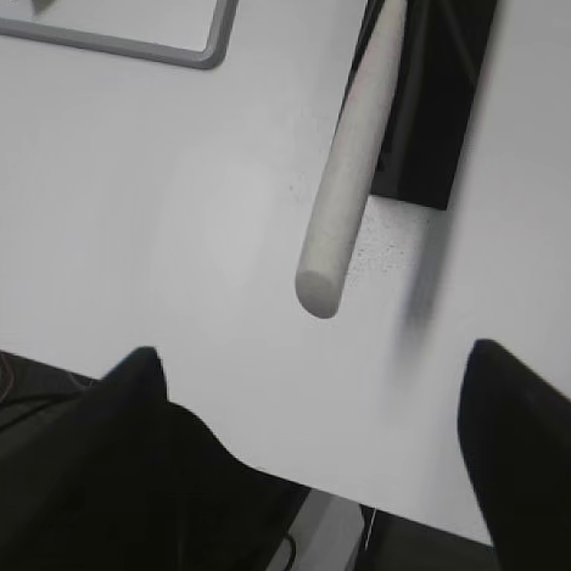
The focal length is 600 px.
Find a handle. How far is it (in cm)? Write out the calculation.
Position in the image: (339, 206)
Edge pixels: (331, 149), (377, 161)
Span in pixels = √((377 − 331)² + (161 − 149)²) = 48 px
True span ≈ 1.9 cm
Distance from the camera = focal length × true span / span in pixels = 600 × 1.9 / 48 = 23.8 cm
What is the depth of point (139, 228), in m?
0.39
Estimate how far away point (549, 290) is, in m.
0.35
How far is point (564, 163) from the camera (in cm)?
35.4
